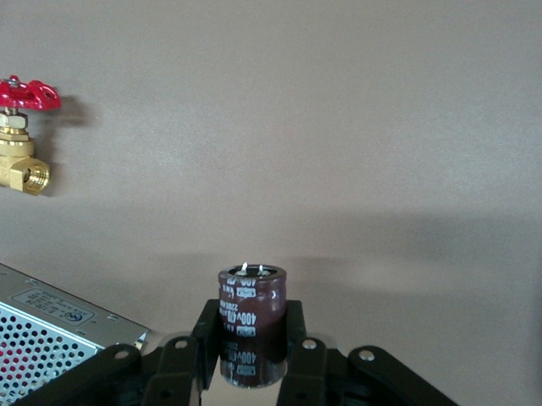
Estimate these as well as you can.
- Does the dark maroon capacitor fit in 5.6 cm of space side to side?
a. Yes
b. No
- a.
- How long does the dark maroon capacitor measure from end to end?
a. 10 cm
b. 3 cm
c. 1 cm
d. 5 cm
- d.
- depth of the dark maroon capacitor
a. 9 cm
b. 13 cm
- b.
